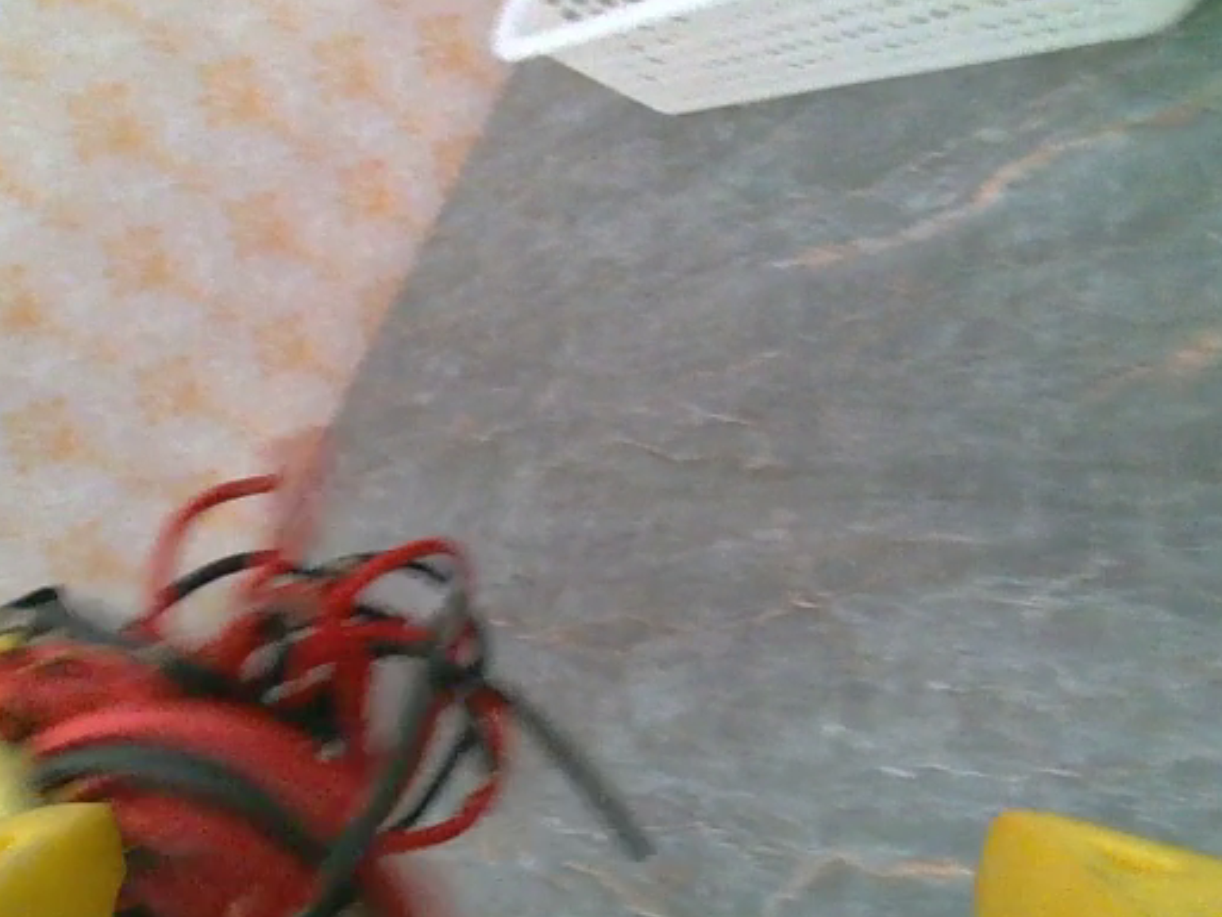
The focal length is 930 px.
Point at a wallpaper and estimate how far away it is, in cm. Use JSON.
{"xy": [108, 189], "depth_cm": 64.9}
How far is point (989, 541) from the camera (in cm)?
30.9
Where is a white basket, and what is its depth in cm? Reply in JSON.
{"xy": [687, 25], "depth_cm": 40.5}
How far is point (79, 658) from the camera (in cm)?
16.6
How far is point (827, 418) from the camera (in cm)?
37.7
